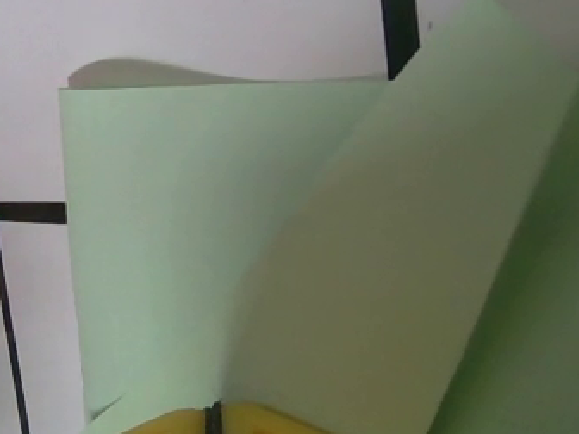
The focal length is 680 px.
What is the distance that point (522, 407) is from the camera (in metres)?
0.068

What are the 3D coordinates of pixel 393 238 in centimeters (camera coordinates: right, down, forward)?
(1.1, 0.2, 7.3)

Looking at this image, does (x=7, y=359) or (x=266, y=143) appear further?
(x=7, y=359)

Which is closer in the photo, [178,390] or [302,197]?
[302,197]

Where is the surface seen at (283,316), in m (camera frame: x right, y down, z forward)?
(-0.001, 0.012, 0.085)

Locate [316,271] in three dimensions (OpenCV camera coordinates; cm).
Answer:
(0.3, 0.6, 8.1)

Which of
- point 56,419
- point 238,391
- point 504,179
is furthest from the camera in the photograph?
point 56,419

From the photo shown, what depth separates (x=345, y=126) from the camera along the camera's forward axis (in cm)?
7.4

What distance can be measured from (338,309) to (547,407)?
23 millimetres

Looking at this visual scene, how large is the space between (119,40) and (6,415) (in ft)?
0.317

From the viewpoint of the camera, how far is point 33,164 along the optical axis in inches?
4.79

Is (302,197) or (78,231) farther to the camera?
(78,231)

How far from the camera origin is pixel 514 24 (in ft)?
0.200

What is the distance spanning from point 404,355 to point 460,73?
0.098 feet

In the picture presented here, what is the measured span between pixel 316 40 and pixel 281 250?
25 mm

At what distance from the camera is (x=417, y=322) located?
7.3 centimetres

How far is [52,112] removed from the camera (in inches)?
4.49

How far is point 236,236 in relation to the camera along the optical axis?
0.087m

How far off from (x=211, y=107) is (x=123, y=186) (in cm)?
2.2

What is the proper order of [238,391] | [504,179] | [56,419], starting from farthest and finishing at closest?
[56,419] → [238,391] → [504,179]

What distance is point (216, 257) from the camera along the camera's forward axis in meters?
0.091

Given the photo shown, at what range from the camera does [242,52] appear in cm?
8.4
